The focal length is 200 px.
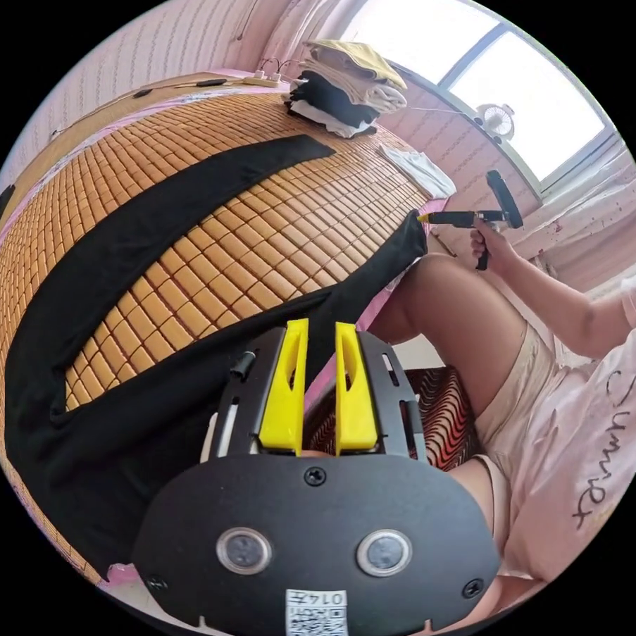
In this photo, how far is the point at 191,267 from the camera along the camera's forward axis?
23.9 centimetres

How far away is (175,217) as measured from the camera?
0.248m

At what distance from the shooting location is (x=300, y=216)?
0.328 m

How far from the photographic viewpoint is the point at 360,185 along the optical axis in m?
0.432

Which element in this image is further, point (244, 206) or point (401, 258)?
point (401, 258)

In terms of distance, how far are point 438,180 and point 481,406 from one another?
0.881m

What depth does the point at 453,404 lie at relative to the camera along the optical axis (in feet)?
1.072

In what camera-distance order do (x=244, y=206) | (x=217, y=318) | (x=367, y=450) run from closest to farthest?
(x=367, y=450) < (x=217, y=318) < (x=244, y=206)

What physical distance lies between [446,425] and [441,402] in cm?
5.0

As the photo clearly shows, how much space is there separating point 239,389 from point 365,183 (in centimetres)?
55.8

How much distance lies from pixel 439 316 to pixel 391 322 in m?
0.187

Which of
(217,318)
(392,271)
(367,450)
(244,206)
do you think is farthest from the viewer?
(392,271)

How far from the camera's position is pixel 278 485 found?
0.139ft

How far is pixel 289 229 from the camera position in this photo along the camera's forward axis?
12.19 inches

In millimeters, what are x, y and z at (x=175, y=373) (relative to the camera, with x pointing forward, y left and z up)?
(186, 161, -62)

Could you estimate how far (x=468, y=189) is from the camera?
1.113 meters

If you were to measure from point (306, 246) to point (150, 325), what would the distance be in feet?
0.830

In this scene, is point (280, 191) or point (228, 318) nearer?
point (228, 318)

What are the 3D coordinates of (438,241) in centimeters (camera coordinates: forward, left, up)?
(163.7, -116.6, 75.2)

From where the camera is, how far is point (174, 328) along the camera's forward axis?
0.680ft

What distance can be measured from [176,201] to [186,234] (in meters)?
0.085

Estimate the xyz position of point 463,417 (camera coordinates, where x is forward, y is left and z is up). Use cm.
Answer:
(32.2, -30.8, -21.1)

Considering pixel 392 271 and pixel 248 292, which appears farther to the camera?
pixel 392 271
